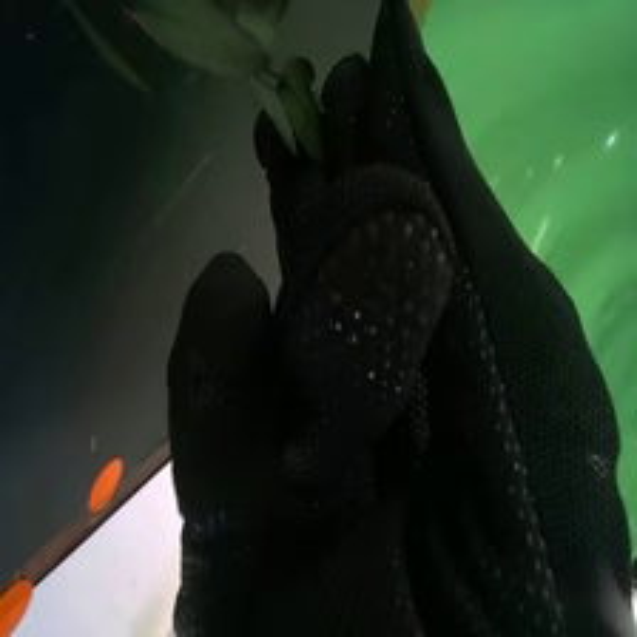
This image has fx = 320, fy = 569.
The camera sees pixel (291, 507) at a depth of 6 centimeters.
